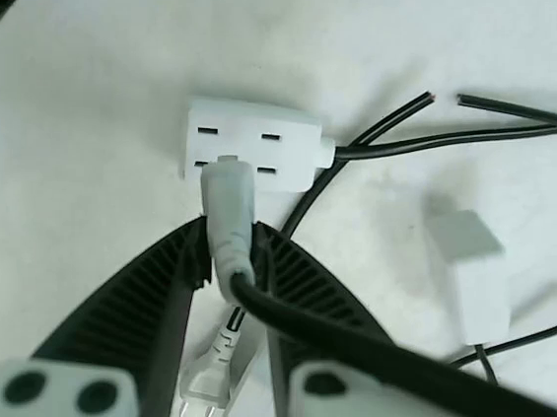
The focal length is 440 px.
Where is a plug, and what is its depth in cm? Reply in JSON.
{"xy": [227, 205], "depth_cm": 12.9}
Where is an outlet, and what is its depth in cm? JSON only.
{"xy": [255, 126], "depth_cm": 16.4}
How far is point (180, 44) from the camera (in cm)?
16.1
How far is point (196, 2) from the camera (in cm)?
15.6
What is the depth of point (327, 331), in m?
0.082
